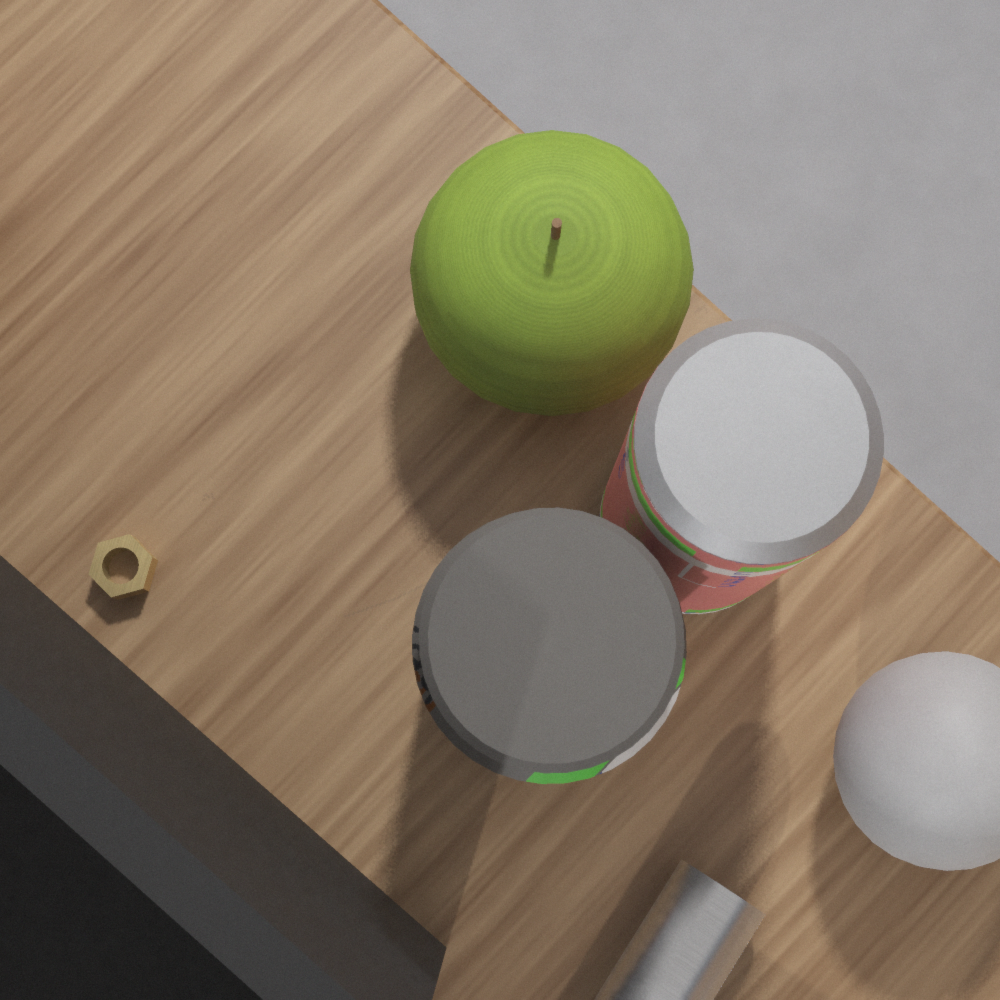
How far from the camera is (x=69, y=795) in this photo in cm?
30.8

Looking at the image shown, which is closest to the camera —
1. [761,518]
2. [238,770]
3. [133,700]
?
[761,518]

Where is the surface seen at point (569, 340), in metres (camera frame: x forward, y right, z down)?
(0.430, 0.018, -0.041)

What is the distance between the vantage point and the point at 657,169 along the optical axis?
50.94 inches

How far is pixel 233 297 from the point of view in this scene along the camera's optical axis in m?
0.50

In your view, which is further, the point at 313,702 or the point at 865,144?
the point at 865,144

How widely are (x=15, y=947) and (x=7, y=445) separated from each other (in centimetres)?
14.2

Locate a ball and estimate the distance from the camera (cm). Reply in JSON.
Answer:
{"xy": [925, 760], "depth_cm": 42.2}

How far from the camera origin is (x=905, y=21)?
1.31 m

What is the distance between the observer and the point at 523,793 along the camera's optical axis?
0.47 m

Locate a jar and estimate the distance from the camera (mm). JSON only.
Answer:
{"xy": [549, 645], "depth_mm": 355}

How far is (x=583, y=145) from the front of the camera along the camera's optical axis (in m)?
0.44

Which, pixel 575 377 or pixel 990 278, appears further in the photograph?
pixel 990 278

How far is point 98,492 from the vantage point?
48.8 centimetres

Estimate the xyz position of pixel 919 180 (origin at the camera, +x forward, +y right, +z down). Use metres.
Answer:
(1.293, 0.321, -0.244)

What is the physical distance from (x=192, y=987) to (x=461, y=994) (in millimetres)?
74

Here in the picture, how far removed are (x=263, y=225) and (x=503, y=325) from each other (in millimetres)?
106

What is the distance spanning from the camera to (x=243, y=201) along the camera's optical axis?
0.50m

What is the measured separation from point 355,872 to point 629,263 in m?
0.18
